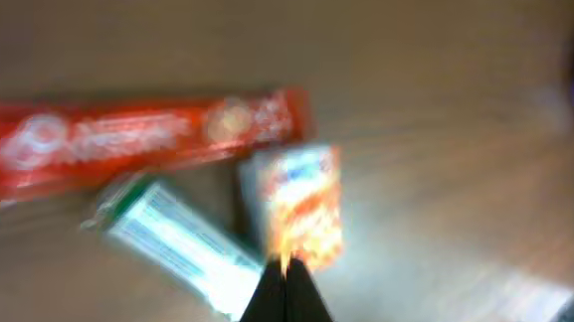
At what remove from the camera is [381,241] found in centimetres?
27.4

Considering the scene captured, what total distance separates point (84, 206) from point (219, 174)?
0.068 meters

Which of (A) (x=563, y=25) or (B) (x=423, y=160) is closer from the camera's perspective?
(B) (x=423, y=160)

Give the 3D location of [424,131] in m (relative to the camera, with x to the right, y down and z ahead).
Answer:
(0.125, -0.027, 0.292)

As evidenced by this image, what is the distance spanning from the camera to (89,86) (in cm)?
14.6

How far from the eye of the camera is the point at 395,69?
262 mm

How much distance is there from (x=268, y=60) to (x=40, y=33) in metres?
0.111

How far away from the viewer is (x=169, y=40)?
0.537ft

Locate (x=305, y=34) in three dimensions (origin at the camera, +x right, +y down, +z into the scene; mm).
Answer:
(12, -83, 210)

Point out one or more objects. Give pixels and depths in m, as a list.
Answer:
- green-and-white box (168, 242): 0.157 m
- red stick pack (138, 138): 0.150 m
- orange carton (302, 203): 0.187 m

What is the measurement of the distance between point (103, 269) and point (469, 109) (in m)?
0.345

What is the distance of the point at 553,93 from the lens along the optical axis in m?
0.458

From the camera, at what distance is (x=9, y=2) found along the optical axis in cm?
12.9

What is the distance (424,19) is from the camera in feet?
0.907

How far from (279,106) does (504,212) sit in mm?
362

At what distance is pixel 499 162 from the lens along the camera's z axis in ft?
1.257

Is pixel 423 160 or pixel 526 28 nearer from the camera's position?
pixel 423 160

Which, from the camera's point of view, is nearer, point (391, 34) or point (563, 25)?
point (391, 34)
